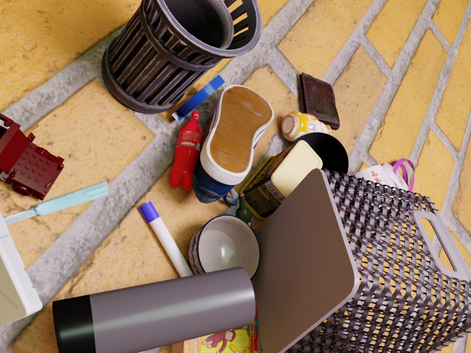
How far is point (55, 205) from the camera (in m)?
0.593
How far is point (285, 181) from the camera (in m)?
0.782
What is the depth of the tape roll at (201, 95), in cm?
76.4
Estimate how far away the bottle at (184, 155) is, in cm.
74.9
